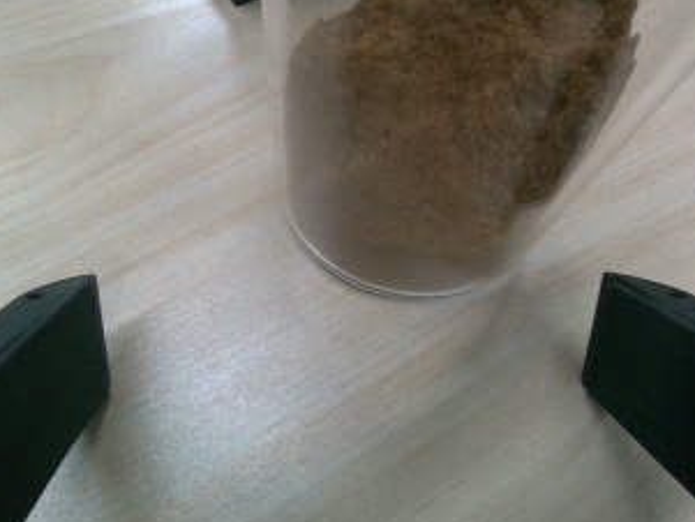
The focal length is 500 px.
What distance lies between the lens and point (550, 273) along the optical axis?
0.125m

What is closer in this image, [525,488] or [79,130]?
[525,488]

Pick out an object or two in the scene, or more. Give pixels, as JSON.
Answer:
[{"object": "jar", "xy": [453, 130]}]

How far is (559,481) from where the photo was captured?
10.5 cm

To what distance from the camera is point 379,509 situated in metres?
0.099

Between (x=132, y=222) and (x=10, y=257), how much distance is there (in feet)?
0.097

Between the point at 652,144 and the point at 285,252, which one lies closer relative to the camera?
the point at 285,252

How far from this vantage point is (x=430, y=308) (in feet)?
0.388

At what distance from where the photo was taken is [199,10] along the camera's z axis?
153mm

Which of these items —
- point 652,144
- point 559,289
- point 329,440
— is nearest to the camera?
point 329,440

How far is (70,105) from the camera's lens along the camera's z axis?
0.434 ft

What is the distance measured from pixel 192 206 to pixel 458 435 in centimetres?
8.1

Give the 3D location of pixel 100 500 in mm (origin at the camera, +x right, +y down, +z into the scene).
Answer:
(-48, 47, 93)

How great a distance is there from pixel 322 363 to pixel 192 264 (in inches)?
1.51

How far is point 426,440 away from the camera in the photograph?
106 mm

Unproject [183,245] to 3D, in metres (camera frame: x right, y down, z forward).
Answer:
(-0.040, -0.004, 0.118)

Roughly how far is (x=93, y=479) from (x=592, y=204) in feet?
0.436

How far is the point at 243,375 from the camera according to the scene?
0.107 meters
